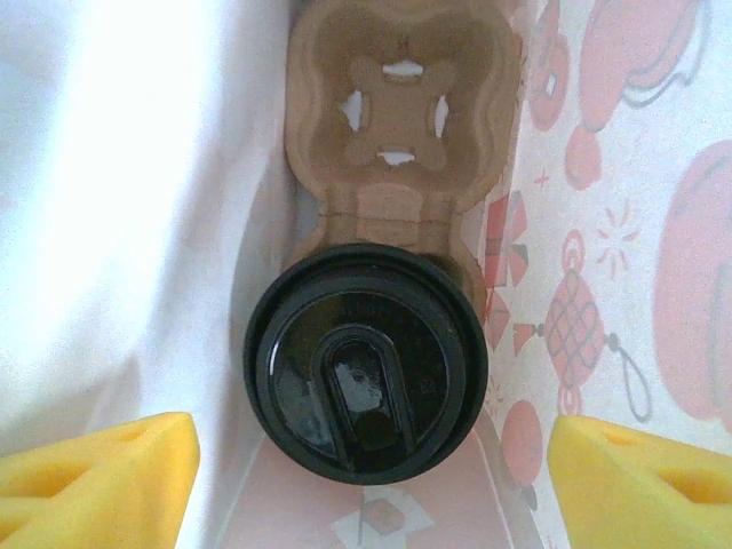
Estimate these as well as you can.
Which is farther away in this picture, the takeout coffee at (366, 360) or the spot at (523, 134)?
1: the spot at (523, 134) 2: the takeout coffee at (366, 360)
1: the spot at (523, 134)
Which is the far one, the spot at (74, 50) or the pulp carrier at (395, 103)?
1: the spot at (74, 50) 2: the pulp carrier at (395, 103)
2: the pulp carrier at (395, 103)
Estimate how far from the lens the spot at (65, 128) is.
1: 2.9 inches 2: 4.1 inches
1: 2.9 inches
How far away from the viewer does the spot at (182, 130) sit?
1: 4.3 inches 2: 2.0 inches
1: 4.3 inches
